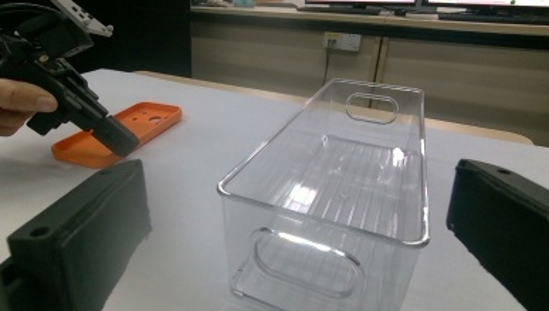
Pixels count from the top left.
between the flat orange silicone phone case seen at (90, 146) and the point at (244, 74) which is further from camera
the point at (244, 74)
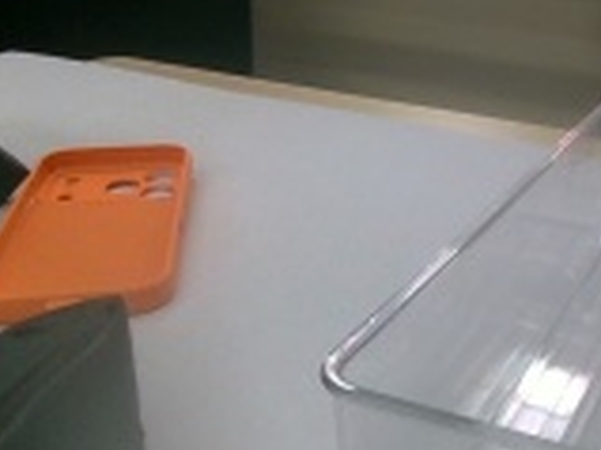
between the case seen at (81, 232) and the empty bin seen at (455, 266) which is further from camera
the case
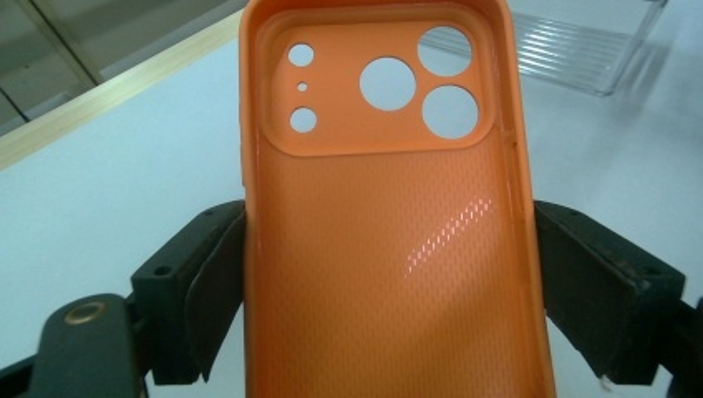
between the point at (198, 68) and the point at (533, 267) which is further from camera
the point at (198, 68)
